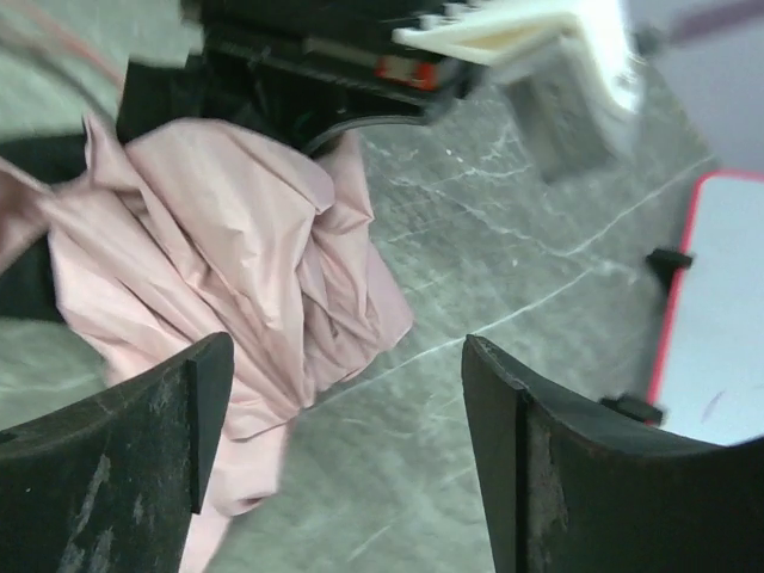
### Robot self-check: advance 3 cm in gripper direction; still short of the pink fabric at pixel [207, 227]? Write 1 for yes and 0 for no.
1

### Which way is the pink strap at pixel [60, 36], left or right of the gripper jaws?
Hmm, left.

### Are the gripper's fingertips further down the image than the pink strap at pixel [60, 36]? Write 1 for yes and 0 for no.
1.

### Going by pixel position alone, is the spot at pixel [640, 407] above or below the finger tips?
In the picture, the spot at pixel [640, 407] is below the finger tips.

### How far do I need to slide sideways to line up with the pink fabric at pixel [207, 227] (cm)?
Should be 5.8 cm to the left.

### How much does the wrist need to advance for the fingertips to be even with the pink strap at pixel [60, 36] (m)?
About 0.175 m, forward only.

